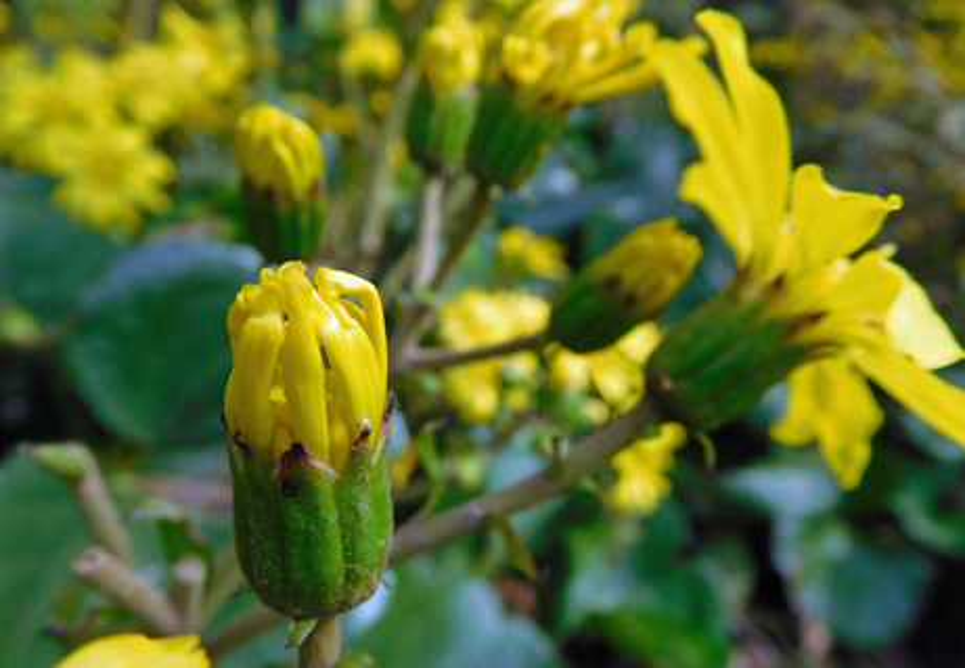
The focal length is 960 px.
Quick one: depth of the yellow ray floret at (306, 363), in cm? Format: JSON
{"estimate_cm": 6.7}
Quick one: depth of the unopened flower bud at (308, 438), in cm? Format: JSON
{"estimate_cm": 6.8}
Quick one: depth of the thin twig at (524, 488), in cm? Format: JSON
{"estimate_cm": 8.9}
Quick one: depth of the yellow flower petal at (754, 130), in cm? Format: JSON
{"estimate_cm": 9.1}
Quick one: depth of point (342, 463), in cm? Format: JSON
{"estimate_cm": 7.0}
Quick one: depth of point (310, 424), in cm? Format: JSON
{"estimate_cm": 6.8}
